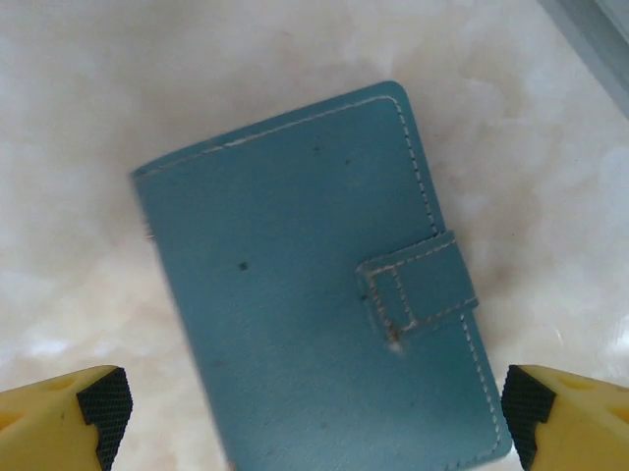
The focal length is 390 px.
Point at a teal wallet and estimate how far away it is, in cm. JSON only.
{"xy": [315, 275], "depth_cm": 10.1}
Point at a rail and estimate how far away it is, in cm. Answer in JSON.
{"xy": [590, 29], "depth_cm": 10.2}
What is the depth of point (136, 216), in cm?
11.9
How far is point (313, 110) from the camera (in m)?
0.097
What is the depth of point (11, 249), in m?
0.125
